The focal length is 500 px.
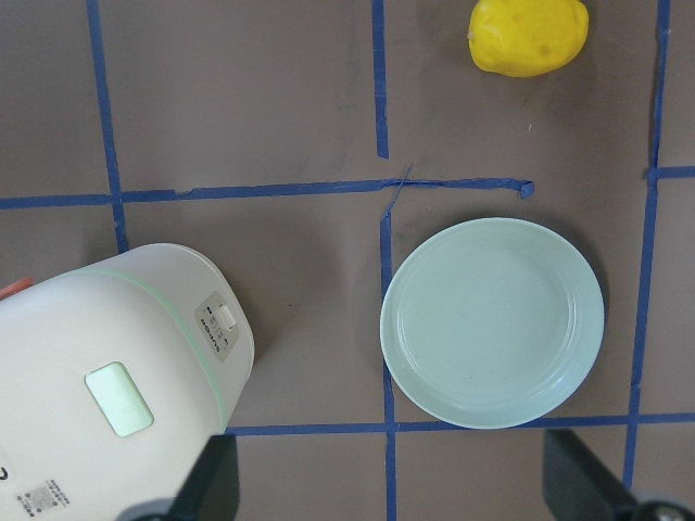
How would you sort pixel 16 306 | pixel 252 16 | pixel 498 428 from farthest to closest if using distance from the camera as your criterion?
pixel 498 428
pixel 252 16
pixel 16 306

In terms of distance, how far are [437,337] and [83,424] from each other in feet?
0.97

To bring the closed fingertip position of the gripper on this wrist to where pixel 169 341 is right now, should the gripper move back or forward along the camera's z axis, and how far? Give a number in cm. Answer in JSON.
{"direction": "forward", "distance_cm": 15.1}

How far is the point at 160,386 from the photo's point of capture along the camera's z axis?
303mm

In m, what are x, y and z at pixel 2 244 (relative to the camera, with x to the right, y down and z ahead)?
(-0.333, -0.012, 0.473)

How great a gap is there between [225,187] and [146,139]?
0.08m

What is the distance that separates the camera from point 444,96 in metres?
0.43

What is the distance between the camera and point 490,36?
378 mm

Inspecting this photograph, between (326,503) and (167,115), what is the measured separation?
0.41 meters

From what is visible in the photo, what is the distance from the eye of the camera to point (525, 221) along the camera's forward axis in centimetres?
43.3

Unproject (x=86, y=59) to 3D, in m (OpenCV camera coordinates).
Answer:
(-0.233, -0.173, 0.435)

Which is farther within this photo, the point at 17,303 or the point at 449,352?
the point at 449,352

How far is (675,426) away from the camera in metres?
0.49

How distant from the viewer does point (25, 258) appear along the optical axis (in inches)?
18.72

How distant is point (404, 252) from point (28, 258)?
0.36 meters

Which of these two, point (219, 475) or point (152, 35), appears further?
point (152, 35)

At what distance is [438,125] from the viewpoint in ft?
1.44

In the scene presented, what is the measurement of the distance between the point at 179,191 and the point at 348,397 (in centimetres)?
25.4

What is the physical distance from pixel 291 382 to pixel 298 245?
13.8cm

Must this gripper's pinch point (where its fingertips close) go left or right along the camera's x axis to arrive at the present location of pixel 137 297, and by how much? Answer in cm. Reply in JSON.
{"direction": "left", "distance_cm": 14.4}

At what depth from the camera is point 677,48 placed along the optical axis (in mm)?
420

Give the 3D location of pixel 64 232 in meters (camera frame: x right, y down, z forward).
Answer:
(-0.271, -0.023, 0.469)

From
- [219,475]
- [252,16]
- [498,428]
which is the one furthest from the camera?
[498,428]

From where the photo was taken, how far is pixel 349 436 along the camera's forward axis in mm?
505

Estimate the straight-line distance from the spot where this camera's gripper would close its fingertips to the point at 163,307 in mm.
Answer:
208

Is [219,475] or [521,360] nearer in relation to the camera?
[219,475]

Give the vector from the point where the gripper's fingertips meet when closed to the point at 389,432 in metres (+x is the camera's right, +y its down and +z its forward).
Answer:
(0.024, 0.116, 0.343)
